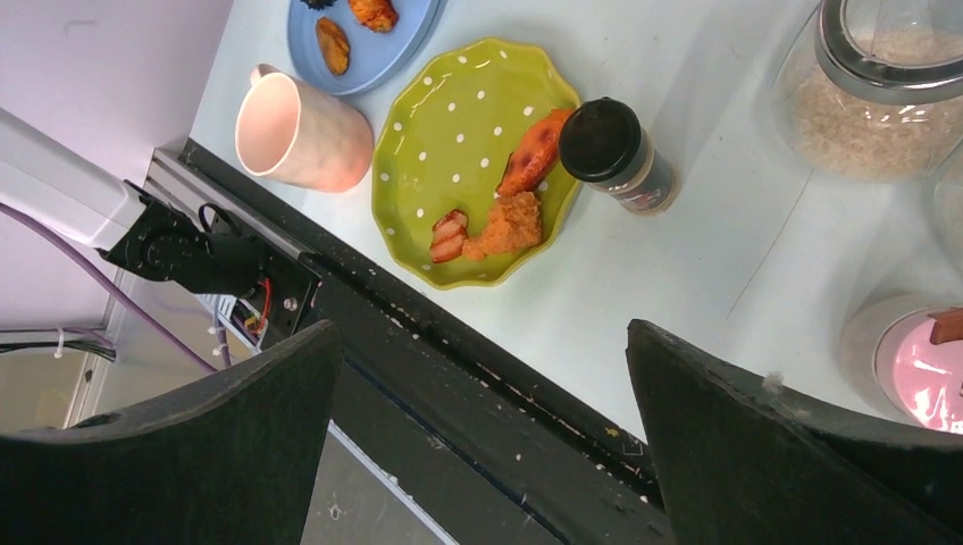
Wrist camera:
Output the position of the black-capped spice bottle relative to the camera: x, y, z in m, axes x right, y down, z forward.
0.059, -0.055, 0.231
